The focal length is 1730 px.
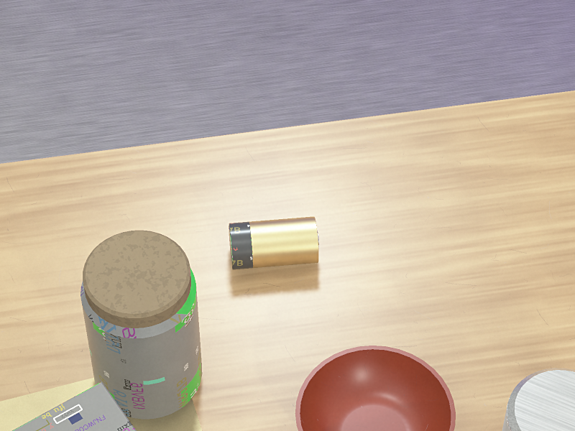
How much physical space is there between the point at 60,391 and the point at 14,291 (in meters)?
0.091

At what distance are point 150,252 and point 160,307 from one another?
4.2cm

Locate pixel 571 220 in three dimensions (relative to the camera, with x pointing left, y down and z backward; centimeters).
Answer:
(-20.5, 0.4, -125.2)

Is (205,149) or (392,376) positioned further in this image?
(205,149)

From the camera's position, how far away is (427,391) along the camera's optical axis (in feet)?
3.754

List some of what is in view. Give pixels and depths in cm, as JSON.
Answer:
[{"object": "jar", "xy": [142, 322], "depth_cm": 105.8}]

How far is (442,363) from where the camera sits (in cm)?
117.9

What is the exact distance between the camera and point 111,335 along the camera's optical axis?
107.0cm

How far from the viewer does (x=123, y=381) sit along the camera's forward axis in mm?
1110

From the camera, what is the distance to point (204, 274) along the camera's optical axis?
1223 millimetres

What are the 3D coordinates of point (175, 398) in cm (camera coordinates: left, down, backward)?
(7.4, 12.0, -113.5)

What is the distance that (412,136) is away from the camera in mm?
1300

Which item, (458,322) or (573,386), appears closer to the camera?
(573,386)

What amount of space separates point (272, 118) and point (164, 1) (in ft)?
0.930

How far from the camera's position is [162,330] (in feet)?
3.506

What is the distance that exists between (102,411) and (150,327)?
0.105 meters

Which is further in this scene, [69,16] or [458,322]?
[69,16]

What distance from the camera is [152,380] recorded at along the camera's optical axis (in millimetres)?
1107
